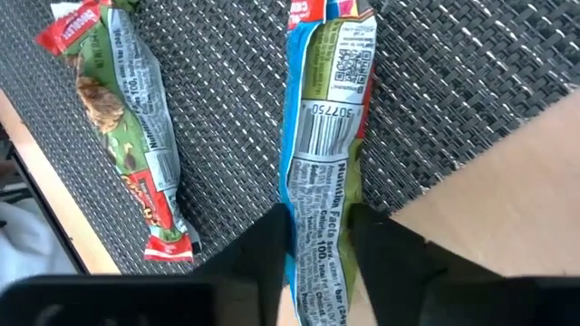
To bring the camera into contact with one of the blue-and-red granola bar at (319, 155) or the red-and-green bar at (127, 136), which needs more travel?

the red-and-green bar

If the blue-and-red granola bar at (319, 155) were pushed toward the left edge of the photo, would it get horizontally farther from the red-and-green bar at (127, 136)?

no

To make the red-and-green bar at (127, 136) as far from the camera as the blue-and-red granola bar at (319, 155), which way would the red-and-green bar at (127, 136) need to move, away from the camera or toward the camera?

toward the camera

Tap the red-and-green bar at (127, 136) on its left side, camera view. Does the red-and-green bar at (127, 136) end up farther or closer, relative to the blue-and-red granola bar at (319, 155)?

closer

